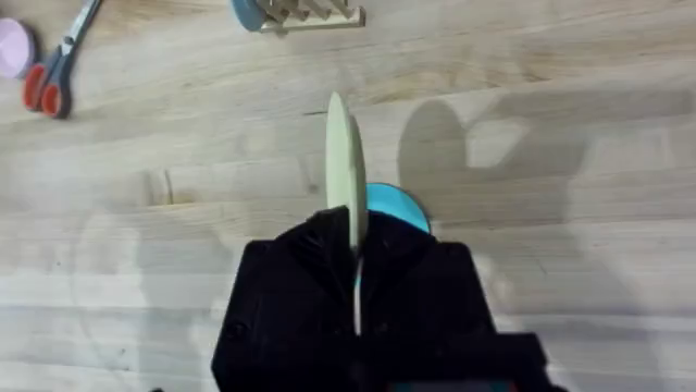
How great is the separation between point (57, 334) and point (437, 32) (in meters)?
0.67

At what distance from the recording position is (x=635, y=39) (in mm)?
349

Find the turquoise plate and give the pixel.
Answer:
(394, 207)

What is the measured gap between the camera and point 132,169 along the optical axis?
527 millimetres

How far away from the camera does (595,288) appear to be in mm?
374

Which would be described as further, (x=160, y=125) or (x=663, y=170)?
(x=160, y=125)

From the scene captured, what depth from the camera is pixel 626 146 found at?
0.36 meters

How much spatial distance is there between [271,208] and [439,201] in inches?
7.69

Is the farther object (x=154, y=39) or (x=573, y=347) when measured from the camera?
(x=154, y=39)

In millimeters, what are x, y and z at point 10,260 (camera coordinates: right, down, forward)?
(-526, 108, 610)

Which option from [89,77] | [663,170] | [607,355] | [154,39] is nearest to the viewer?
[663,170]

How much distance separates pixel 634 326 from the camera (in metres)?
0.37

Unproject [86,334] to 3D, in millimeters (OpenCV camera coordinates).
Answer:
(-385, 209, 575)

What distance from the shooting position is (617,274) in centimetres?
36.8

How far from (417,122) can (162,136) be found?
324 mm

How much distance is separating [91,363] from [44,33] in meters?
0.47

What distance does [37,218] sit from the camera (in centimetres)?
58.7

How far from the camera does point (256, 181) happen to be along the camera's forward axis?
1.552 ft
